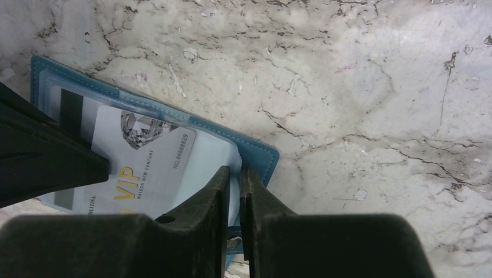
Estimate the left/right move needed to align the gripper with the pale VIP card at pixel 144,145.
0.054 m to the left.
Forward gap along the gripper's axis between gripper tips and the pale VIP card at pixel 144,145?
Approximately 0.012 m.
